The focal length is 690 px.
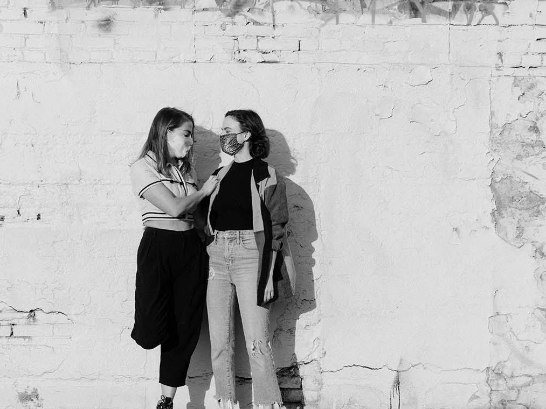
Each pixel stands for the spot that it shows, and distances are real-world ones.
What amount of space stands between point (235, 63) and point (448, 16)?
148 cm

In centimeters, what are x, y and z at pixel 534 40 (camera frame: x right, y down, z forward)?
(177, -111, 476)

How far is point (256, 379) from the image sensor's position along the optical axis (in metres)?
4.32

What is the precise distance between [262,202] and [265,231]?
0.18 metres

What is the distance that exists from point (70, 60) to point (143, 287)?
1.60 metres

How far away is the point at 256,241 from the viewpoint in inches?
168

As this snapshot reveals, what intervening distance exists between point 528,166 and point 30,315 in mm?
3503

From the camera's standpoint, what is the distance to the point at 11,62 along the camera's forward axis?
446 cm

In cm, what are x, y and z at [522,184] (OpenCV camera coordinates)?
(169, -14, 476)

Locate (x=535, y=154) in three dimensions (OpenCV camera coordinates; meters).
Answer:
(1.78, -0.34, 4.77)

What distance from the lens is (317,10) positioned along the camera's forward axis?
4.64 meters

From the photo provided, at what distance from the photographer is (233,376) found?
4.42m

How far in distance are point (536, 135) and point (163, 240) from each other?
261 centimetres

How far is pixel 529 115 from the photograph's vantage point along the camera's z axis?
4756 mm

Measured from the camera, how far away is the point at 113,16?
14.8 ft

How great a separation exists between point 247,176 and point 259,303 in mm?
797

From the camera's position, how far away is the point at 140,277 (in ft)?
13.9

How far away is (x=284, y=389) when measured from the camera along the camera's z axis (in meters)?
4.67
